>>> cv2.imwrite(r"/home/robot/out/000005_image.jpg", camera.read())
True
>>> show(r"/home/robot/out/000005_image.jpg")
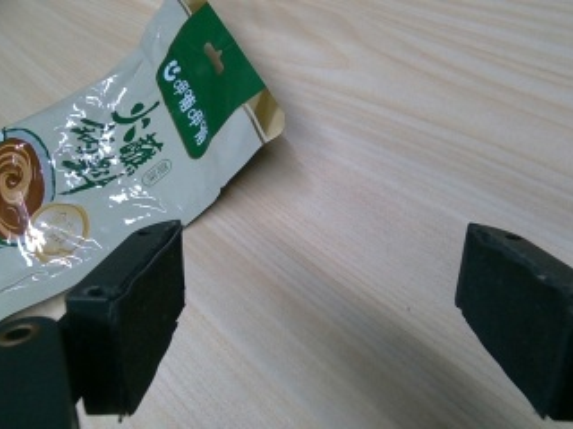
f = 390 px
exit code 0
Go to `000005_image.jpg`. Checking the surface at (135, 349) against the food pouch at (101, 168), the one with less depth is the surface at (135, 349).
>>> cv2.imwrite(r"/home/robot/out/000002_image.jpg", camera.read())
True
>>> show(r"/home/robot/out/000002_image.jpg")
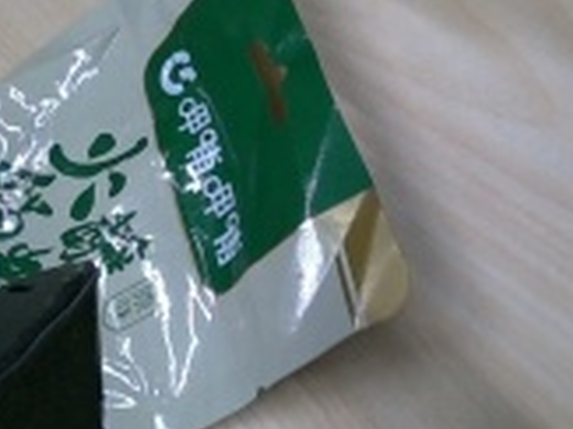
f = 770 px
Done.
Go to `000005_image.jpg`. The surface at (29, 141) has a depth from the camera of 19.9 centimetres.
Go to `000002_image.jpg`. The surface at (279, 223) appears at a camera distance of 16.3 centimetres.
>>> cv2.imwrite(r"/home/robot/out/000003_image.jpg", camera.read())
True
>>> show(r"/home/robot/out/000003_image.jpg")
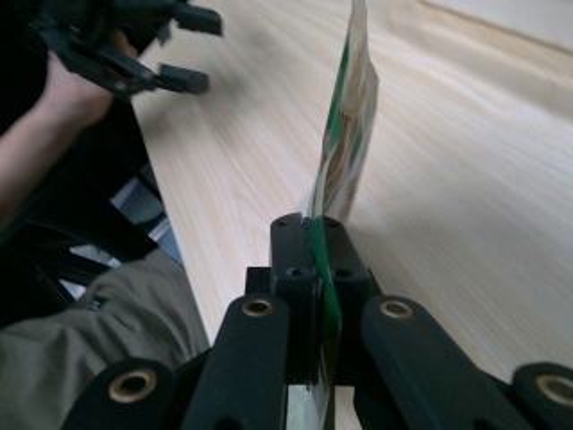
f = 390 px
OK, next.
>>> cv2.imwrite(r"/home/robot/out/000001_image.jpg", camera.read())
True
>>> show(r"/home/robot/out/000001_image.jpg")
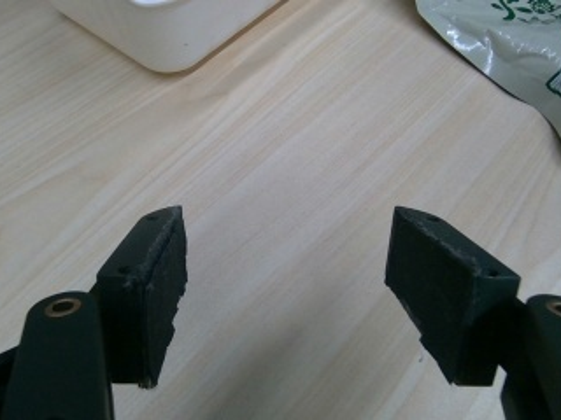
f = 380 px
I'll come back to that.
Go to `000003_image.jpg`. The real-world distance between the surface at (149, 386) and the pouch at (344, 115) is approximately 8.3 centimetres.
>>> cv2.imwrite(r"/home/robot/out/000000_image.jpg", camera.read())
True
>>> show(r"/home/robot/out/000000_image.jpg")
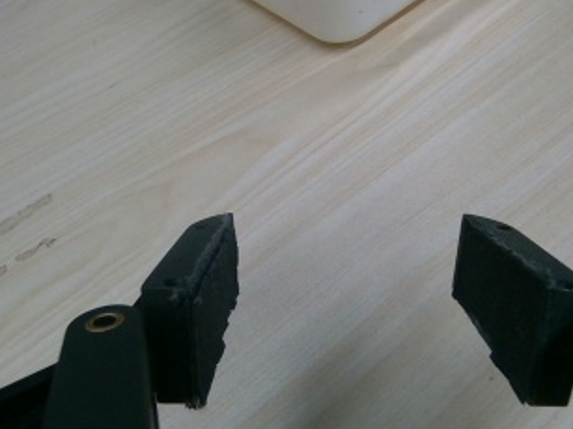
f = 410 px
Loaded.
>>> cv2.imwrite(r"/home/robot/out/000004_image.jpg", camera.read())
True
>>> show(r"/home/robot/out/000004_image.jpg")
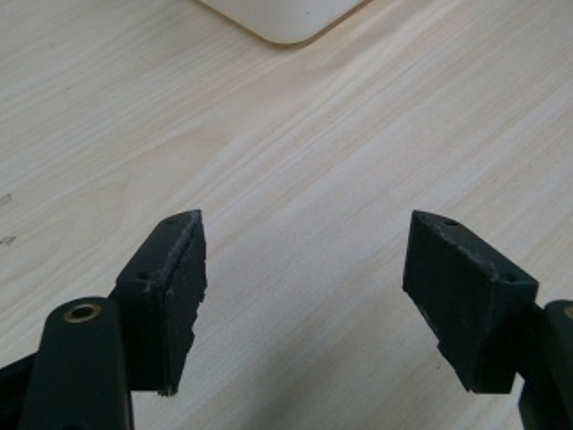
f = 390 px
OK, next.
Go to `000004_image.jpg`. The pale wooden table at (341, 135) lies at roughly 19.3 centimetres from the camera.
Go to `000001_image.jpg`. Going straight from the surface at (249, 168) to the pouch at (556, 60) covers 16.6 centimetres.
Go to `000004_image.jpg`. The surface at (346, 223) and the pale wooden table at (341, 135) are 4.9 centimetres apart.
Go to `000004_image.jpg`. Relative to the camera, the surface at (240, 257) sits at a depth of 16.5 centimetres.
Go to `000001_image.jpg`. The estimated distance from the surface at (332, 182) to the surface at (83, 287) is 12.2 centimetres.
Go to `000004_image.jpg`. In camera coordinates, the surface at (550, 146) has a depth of 17.9 centimetres.
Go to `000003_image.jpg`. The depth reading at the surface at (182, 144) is 39.4 centimetres.
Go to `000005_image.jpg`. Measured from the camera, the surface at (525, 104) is 15.6 centimetres away.
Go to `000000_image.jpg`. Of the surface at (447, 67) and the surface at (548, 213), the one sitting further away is the surface at (447, 67).
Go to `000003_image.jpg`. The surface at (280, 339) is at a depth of 6.3 centimetres.
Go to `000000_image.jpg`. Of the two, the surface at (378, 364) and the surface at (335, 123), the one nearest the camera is the surface at (378, 364).
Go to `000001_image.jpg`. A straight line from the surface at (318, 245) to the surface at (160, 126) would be 10.6 centimetres long.
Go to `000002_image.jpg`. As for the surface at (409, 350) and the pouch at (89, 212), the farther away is the pouch at (89, 212).
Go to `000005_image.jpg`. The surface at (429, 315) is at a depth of 13.1 centimetres.
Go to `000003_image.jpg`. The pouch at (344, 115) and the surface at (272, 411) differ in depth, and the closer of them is the surface at (272, 411).
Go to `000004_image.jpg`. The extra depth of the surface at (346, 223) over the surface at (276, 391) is 3.1 centimetres.
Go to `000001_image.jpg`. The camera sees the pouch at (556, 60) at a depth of 20.3 centimetres.
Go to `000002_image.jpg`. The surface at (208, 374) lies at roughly 17.1 centimetres from the camera.
